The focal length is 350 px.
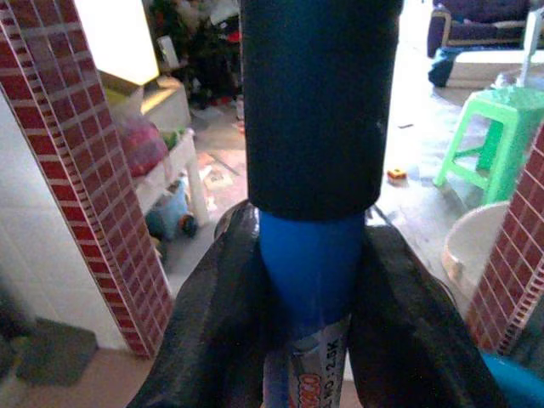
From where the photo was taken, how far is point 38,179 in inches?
26.74

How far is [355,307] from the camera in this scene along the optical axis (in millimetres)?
70

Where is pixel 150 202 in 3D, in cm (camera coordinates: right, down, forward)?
(-34.9, 1.4, 100.3)

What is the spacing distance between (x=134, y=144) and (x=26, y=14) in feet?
1.478

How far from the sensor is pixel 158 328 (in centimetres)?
99.2

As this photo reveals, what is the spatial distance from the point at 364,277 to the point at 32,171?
774 millimetres

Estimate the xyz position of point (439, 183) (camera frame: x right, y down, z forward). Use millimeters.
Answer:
(765, -66, 1572)

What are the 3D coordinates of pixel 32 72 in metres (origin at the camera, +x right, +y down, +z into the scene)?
(-0.388, -0.203, 0.565)

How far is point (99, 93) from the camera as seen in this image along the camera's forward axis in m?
0.726

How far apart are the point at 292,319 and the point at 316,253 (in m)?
0.017

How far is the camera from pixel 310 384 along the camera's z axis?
0.079m

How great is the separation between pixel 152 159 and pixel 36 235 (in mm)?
367

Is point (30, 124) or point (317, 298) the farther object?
point (30, 124)

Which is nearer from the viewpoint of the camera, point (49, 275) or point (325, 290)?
point (325, 290)

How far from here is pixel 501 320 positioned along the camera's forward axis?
779 mm

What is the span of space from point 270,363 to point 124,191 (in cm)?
81.8

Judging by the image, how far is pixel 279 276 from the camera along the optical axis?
2.57 inches

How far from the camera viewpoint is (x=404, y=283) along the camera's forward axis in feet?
0.202

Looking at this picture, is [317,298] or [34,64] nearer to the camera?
[317,298]

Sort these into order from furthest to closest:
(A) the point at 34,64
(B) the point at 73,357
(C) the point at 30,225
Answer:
1. (B) the point at 73,357
2. (C) the point at 30,225
3. (A) the point at 34,64

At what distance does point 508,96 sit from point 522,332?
3.127 feet

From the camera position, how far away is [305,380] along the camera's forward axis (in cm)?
7.8

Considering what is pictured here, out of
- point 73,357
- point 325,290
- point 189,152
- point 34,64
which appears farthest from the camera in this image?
point 189,152
